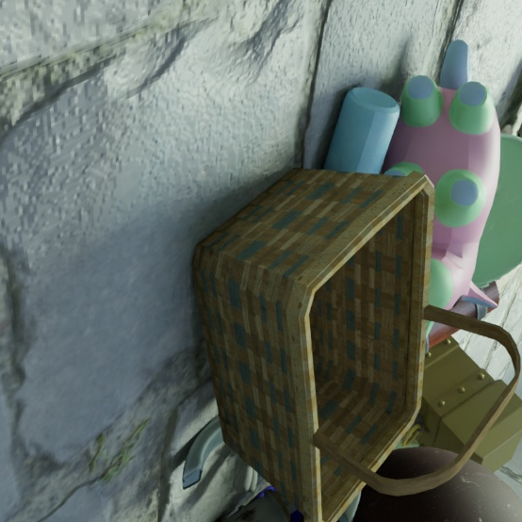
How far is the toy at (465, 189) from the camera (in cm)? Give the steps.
Edge pixels: (460, 40), (460, 311)
Real span ≈ 22.0 cm
Span in the image = 311 - 40 = 271 px
Focal length ≈ 860 px
Depth = focal length * real span / span in the image = 860 * 22.0 / 271 = 69.8 cm
